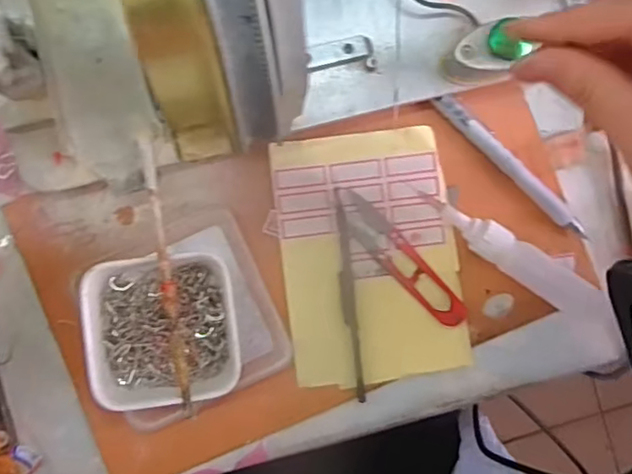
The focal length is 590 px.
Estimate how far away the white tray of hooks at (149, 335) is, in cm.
34.3
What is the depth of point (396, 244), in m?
0.36
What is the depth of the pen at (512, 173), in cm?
36.7
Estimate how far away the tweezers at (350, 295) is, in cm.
35.8
